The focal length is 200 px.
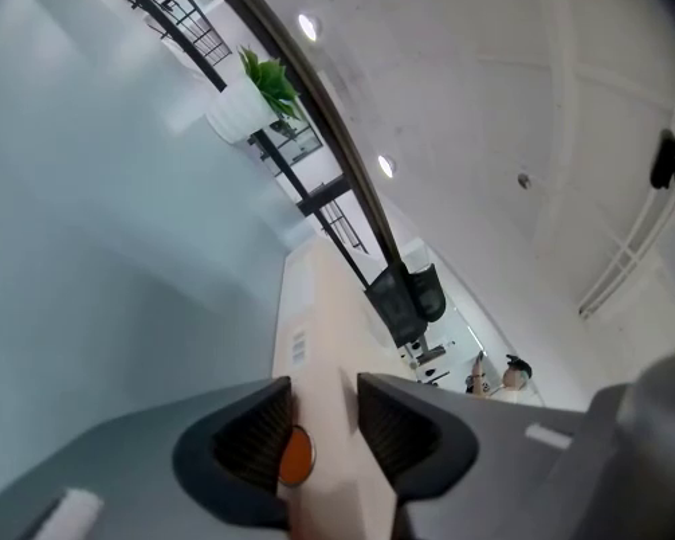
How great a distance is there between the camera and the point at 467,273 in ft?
10.167

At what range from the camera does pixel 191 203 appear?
0.141 meters

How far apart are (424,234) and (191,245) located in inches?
164.84

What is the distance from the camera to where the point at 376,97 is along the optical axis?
3678 mm

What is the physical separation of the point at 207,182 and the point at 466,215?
4489mm

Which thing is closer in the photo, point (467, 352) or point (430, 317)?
point (430, 317)

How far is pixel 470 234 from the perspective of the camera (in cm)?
339.5

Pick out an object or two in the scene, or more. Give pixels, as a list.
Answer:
- plant (266,79)

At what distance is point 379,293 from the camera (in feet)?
3.069

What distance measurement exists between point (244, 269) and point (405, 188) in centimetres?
503.3

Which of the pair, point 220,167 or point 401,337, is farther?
point 401,337

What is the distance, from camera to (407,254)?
4.400m

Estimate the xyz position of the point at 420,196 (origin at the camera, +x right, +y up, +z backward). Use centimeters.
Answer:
(185.2, 161.8, -424.5)

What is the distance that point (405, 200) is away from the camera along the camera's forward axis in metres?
4.352

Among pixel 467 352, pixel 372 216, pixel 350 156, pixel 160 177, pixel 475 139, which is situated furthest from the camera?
pixel 467 352

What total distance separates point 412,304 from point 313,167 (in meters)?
6.105

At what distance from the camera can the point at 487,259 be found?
3.048 m

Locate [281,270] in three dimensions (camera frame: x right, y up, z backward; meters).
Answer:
(-0.069, -0.001, -0.242)
